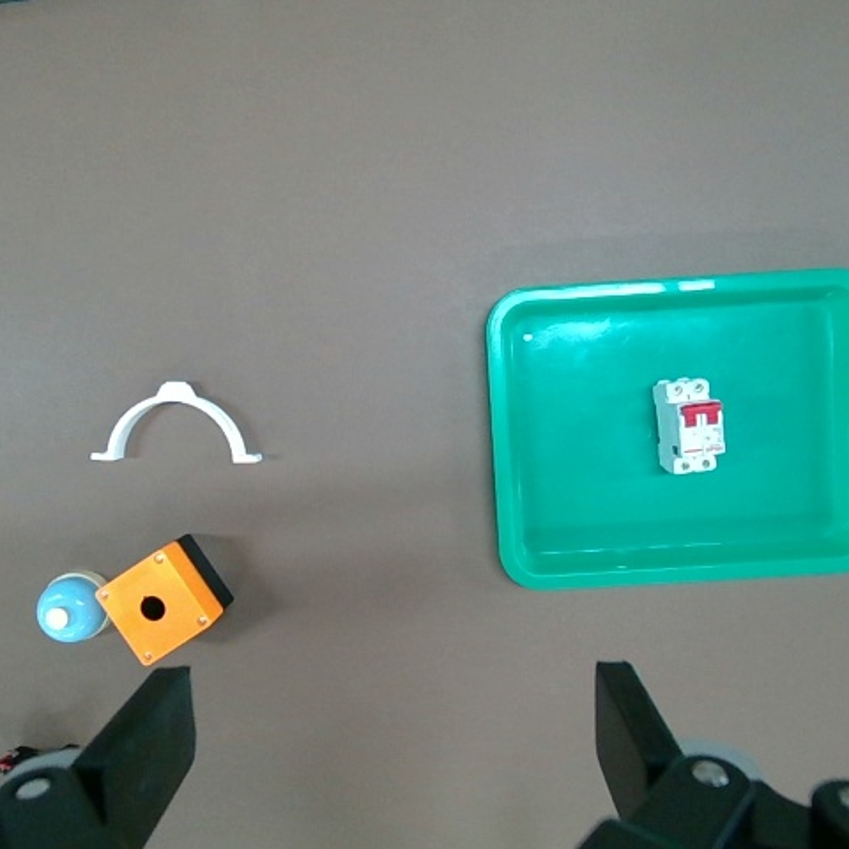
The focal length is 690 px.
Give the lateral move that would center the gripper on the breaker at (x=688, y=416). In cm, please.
Roughly 21.3 centimeters right for the breaker at (x=688, y=416).

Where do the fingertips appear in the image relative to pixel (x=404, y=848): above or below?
The fingertips appear above pixel (x=404, y=848) in the image.

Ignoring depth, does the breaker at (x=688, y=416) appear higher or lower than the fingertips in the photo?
In the photo, the breaker at (x=688, y=416) appears higher than the fingertips.

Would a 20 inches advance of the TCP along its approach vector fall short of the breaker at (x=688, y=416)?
no

